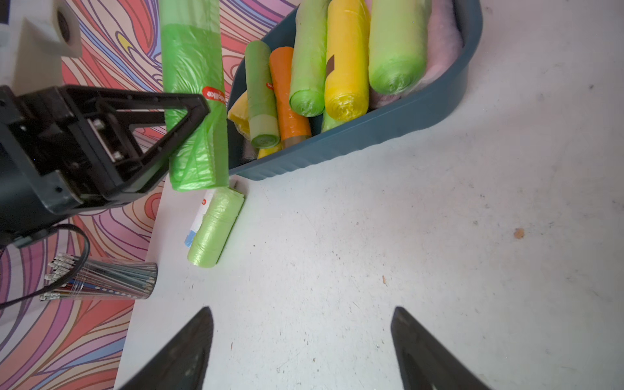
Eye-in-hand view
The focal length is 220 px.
If you moved straight from the lens to each object at the same pace, which trip, to the paler green roll at <306, 82> or the pale green roll at <226, 203>, would be slower?

the pale green roll

To crop the paler green roll at <306, 82> out of the photo while keeping the pale green roll at <226, 203>, which edge should you trim from: bottom or top?

top

If the image is split into two equal columns numbered 0 and 1 from the right, which holds the crowded teal storage box at <414, 112>, column 1 or column 0?

column 0

